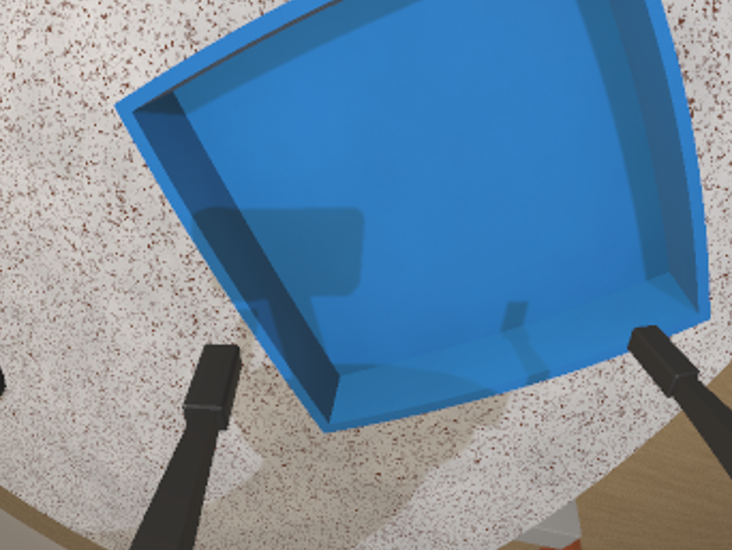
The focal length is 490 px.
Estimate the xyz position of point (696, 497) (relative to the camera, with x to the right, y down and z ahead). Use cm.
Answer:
(154.0, 108.4, 179.8)

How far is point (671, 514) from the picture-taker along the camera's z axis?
1875 mm

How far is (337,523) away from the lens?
1.098 ft

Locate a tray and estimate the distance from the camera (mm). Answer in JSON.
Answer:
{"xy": [446, 163], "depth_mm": 179}

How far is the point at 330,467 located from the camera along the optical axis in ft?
0.964

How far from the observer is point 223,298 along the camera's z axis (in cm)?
22.9

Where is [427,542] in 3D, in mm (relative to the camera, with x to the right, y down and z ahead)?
(49, 206, 340)

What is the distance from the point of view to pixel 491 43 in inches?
6.02

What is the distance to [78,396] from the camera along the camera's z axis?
0.973 feet

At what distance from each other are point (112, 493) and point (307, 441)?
230 mm

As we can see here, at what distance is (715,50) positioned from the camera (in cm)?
14.3

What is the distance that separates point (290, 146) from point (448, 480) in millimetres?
224

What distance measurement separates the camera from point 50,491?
407 millimetres
